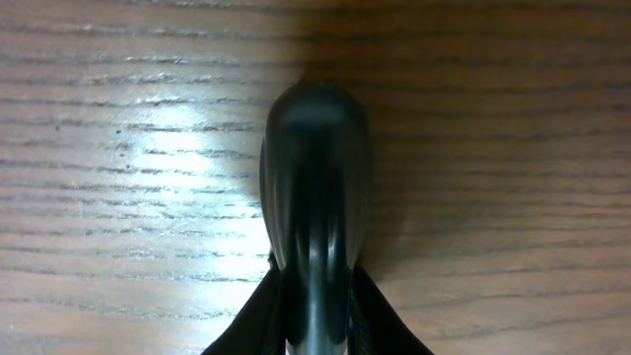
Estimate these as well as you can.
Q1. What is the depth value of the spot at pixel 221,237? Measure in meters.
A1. 0.089 m

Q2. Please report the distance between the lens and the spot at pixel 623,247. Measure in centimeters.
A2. 8.7 cm

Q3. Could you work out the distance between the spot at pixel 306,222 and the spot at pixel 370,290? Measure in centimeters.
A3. 2.6 cm

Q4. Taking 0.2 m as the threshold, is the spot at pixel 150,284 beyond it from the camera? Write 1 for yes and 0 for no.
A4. 0

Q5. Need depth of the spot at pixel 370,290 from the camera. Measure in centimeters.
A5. 7.7 cm

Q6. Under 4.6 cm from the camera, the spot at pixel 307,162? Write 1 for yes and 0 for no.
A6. 0

